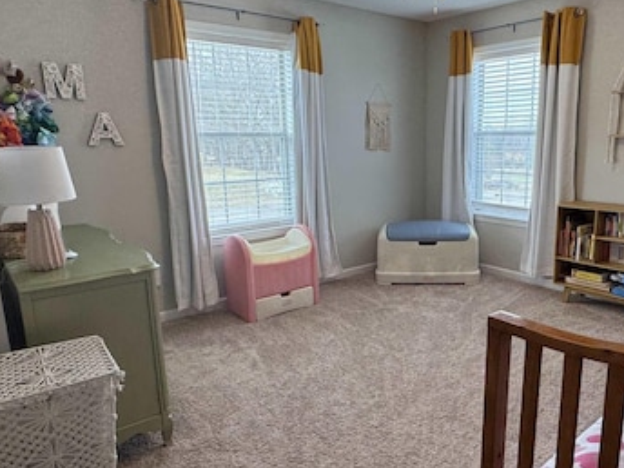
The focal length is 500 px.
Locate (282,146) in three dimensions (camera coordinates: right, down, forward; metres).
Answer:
(-0.20, -0.69, 4.06)

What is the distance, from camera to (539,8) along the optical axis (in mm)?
3640

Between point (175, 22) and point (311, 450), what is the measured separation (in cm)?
266

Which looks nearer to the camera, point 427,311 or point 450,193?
point 427,311

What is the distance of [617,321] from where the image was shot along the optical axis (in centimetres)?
307

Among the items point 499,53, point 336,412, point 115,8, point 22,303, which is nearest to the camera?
point 22,303

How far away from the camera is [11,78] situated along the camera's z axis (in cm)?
301

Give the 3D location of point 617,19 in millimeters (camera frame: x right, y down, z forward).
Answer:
(2099, -1480, 3136)

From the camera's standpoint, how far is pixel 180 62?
3.39 meters

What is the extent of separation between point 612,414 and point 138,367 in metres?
1.74

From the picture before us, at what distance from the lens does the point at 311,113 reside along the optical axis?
3.96m

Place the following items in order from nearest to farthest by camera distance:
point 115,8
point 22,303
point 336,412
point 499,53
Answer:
point 22,303 → point 336,412 → point 115,8 → point 499,53

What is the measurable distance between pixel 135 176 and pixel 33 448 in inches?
86.8

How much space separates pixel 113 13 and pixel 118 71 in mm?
332

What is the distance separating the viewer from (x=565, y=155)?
353cm

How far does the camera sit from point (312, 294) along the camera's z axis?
3786 mm

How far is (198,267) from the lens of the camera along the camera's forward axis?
11.9 ft

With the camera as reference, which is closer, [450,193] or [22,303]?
[22,303]

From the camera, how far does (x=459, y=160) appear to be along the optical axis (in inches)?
173

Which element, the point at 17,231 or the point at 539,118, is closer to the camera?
the point at 17,231

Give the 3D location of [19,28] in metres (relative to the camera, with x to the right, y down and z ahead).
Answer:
(-1.53, -1.11, 3.05)

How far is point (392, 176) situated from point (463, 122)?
0.82m

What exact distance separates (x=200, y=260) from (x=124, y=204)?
0.59m
